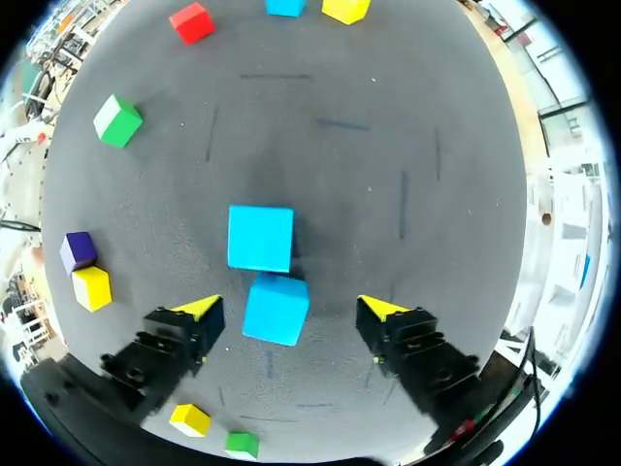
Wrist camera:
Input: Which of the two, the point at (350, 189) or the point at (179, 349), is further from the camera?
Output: point at (350, 189)
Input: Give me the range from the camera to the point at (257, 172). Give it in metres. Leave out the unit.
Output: 0.120
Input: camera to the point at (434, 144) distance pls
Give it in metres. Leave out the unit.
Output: 0.118
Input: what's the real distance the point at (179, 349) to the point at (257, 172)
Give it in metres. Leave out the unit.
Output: 0.102
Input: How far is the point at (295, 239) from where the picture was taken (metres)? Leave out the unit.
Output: 0.122
